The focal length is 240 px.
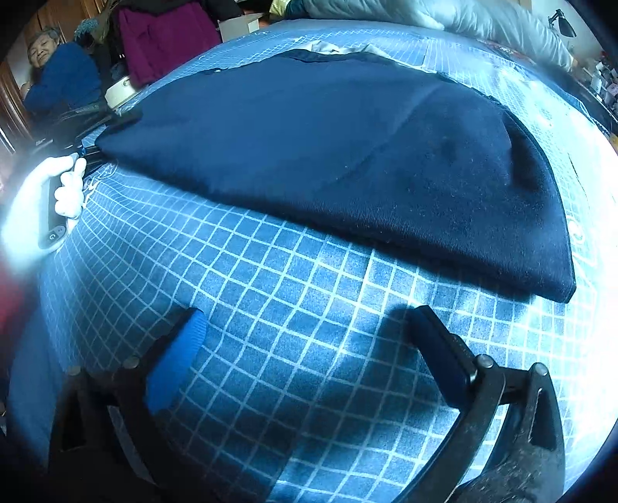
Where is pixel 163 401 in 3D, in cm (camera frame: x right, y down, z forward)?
(-5.2, 5.7, 6.2)

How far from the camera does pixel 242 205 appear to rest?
0.516 ft

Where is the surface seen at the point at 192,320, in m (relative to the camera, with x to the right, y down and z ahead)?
(-0.054, 0.036, 0.101)

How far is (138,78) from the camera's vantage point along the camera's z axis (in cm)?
66.8

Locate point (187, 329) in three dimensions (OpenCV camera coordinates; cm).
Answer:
(-5.4, 3.8, 9.4)

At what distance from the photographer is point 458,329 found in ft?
0.33

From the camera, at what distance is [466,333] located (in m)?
0.10

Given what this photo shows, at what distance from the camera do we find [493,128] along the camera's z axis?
0.16 meters

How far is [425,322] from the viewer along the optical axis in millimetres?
92

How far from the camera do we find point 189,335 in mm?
95

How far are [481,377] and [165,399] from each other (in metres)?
0.11

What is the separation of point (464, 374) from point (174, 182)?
0.24 m

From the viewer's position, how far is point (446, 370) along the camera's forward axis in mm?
69

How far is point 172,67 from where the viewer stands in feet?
2.33
